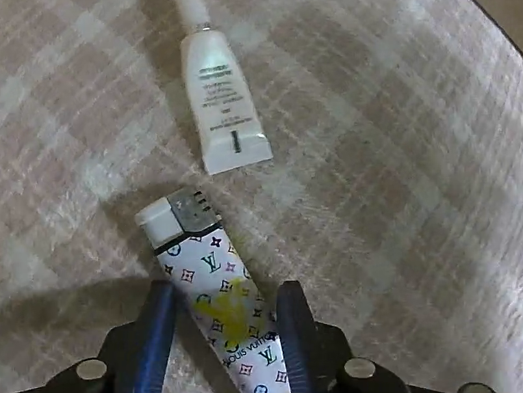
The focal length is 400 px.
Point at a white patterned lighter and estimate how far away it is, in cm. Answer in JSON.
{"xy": [199, 259], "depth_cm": 12.2}
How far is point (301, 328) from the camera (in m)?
0.10
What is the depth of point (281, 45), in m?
0.16
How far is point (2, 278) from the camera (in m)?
0.12
